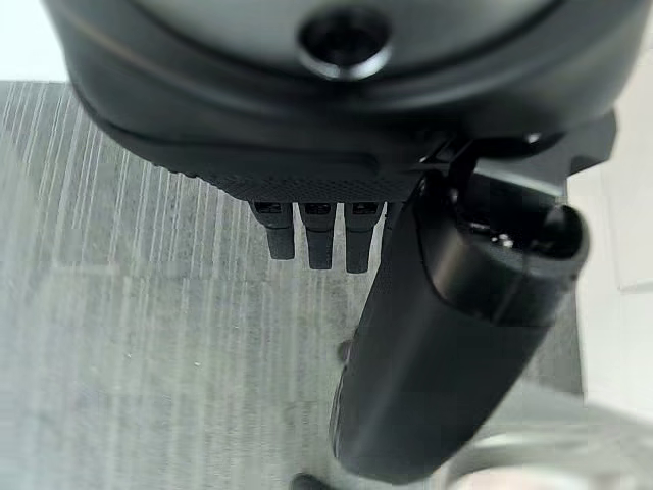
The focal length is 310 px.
Q: Could you estimate how far the spot at pixel <232, 309> is from the camera, in millimeters?
A: Approximately 580 millimeters.
Q: Which is further off, the spot at pixel <180, 70> or the spot at pixel <165, 395>?
A: The spot at pixel <165, 395>.
Q: The spot at pixel <633, 253> is how far from the camera, in millimeters?
A: Approximately 500 millimeters.
Q: Along the viewing direction, how far away is the spot at pixel <100, 427>, in millimeters?
A: Approximately 536 millimeters.
Q: Between the spot at pixel <165, 395> and the spot at pixel <232, 309>, what's the distance, in millimeters?
A: Approximately 185 millimeters.
Q: At what distance from the camera does the spot at pixel <263, 270> appear, in millimeters?
A: Approximately 596 millimeters.
